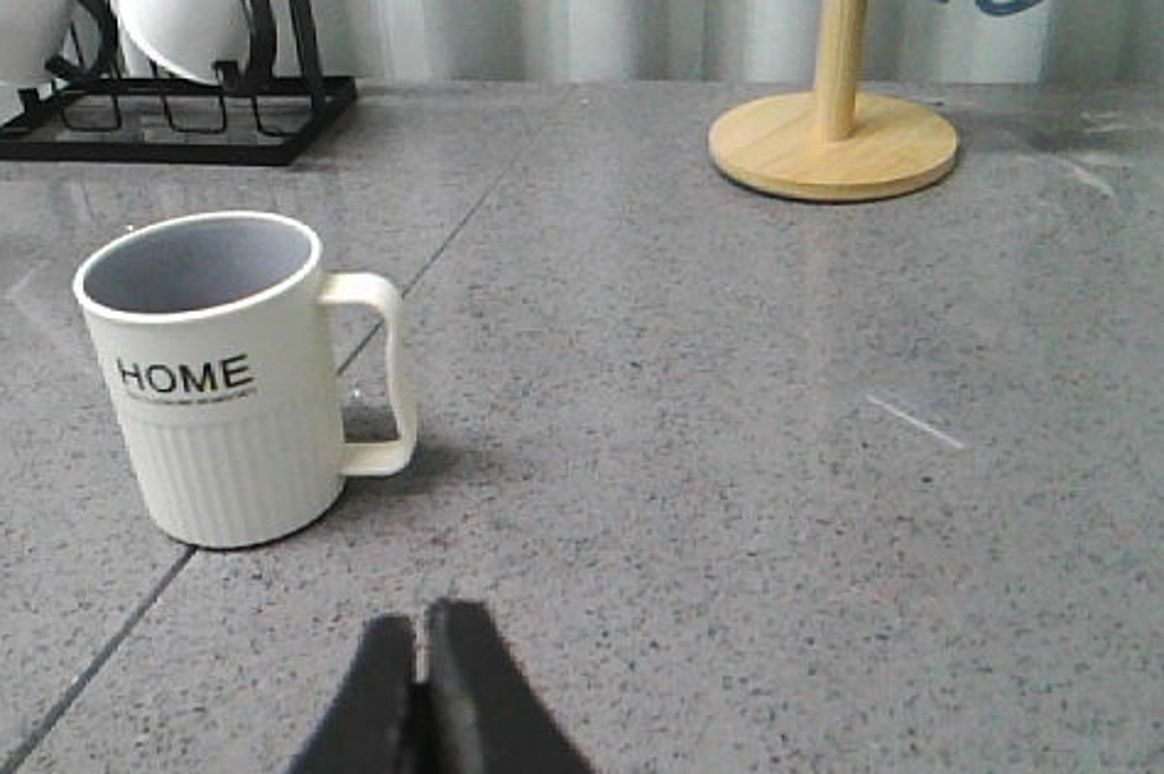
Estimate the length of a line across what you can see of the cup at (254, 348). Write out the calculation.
Real size ≈ 11.0 cm
Edges: (209, 215), (312, 521)
Size in the image = sqrt((312 - 209)^2 + (521 - 215)^2) = 323 px
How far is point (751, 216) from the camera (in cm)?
58.3
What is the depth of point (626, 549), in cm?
38.2
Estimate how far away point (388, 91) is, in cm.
84.2
